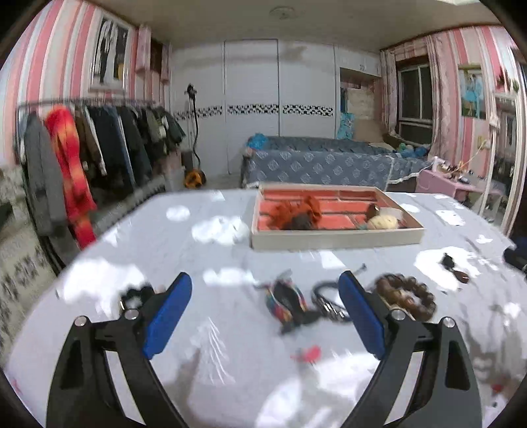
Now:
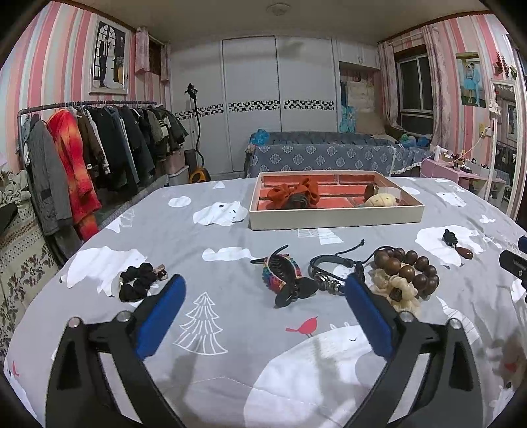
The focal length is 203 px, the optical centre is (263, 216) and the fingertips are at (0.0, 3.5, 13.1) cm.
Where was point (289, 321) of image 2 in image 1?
[293, 350]
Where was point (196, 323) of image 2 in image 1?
[201, 350]
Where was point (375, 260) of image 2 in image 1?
[377, 288]
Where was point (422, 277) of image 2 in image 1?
[421, 307]
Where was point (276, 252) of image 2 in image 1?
[279, 277]
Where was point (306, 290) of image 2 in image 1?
[309, 318]
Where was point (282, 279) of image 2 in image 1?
[287, 309]
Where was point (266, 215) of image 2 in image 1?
[269, 236]
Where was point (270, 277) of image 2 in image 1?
[275, 305]
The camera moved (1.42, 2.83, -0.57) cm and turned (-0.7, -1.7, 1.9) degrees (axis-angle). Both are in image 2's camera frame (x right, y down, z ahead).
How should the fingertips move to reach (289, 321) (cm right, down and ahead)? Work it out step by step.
Same point in image 1: (293, 350)
Lens distortion: too large to triangulate
Depth ≈ 17.1 cm
Right of the camera ≈ 2.4 cm
Down from the camera ≈ 9.9 cm
From the fingertips = (right, down, depth) − fingertips = (2.4, 9.9, 17.1) − (0.0, 3.5, 13.1) = (2.4, 6.4, 4.0) cm
Would closing now pinch that exact spot? no
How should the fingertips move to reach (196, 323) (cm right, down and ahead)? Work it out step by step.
Same point in image 1: (201, 350)
Lens distortion: too large to triangulate
Depth ≈ 17.2 cm
Right of the camera ≈ -6.6 cm
Down from the camera ≈ 10.5 cm
From the fingertips = (right, down, depth) − fingertips = (-6.6, 10.5, 17.2) − (0.0, 3.5, 13.1) = (-6.6, 7.0, 4.1) cm
Would closing now pinch that exact spot? no
